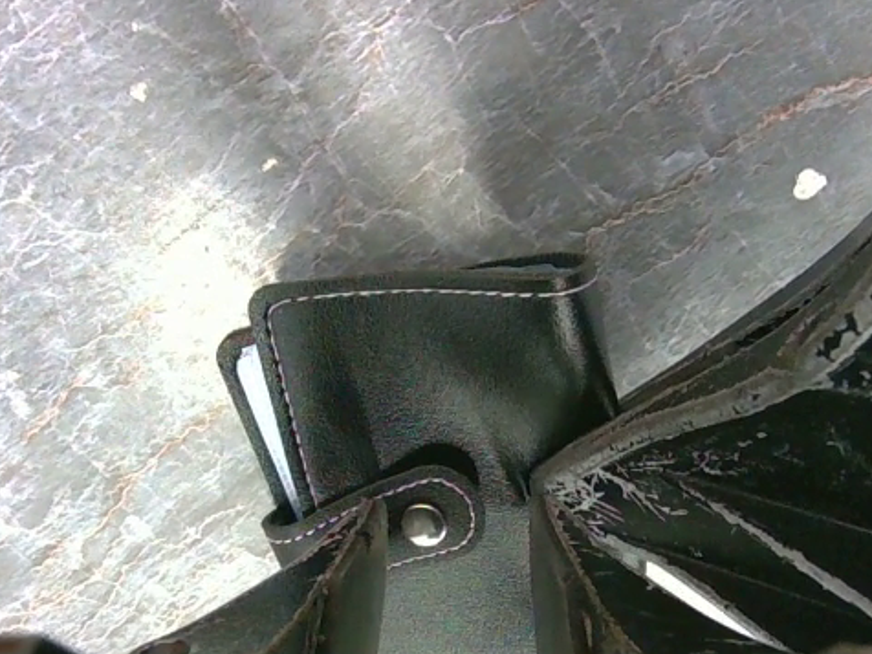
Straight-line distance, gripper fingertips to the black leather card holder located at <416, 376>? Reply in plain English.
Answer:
My estimate: 3.2 centimeters.
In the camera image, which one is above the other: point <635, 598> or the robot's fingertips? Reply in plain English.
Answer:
The robot's fingertips appear above point <635, 598> in the camera image.
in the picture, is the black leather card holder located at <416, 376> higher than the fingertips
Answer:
Yes.
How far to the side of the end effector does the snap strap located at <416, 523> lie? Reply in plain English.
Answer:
Looks like 0.8 centimeters to the left.
